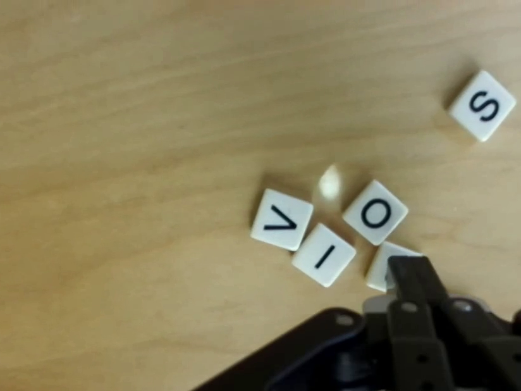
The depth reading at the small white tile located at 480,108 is one hundred sixty-six millimetres.
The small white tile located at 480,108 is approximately nineteen millimetres in width.
